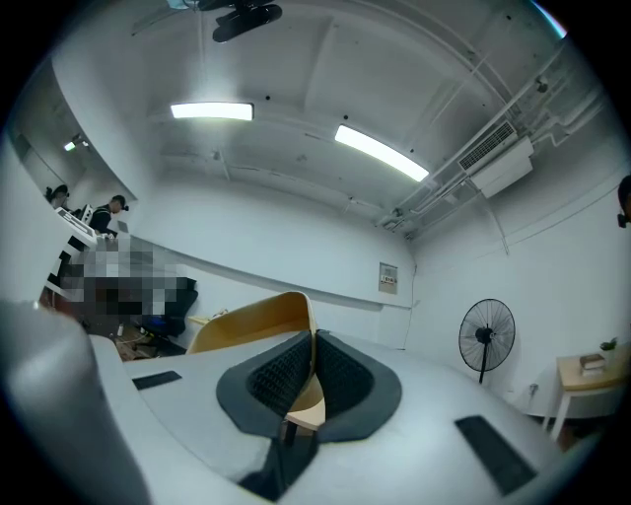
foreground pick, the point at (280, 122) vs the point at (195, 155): the point at (280, 122)
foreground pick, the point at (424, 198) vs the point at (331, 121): the point at (331, 121)
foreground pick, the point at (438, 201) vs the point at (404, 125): the point at (404, 125)
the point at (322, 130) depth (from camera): 1.67 metres
